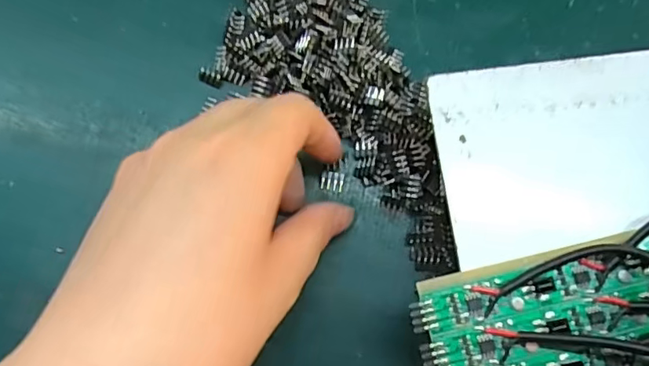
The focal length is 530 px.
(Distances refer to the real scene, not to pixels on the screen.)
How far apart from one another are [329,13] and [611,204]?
133 mm

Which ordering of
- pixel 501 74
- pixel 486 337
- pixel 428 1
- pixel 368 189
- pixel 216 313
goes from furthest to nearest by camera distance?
pixel 428 1 → pixel 368 189 → pixel 501 74 → pixel 486 337 → pixel 216 313

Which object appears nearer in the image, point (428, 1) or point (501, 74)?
point (501, 74)

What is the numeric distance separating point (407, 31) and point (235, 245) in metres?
0.142

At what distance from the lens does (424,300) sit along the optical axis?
174 millimetres

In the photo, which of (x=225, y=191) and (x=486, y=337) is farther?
(x=486, y=337)

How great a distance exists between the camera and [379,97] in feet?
0.725

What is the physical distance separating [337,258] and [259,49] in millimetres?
93

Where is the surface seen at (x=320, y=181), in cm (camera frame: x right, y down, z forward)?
(-0.2, 0.0, 22.0)

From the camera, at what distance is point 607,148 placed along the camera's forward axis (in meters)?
0.190

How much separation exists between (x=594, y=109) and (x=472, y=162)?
0.050m

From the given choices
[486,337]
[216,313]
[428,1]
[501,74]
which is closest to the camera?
[216,313]

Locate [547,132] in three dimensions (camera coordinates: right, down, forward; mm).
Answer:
(80, -18, 192)

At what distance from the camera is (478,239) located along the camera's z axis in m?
0.181

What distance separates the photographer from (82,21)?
23.9 centimetres

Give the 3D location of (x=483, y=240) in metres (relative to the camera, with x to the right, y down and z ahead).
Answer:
(0.054, 0.020, 0.181)

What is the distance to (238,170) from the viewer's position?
147mm

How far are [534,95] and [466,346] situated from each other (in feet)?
0.307

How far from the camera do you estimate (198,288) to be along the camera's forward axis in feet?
0.448

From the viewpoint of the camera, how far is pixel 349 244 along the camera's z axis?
0.706 ft

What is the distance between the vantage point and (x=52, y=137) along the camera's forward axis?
0.226 meters

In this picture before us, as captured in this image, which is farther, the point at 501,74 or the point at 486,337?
the point at 501,74

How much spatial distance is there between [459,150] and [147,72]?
0.139 meters
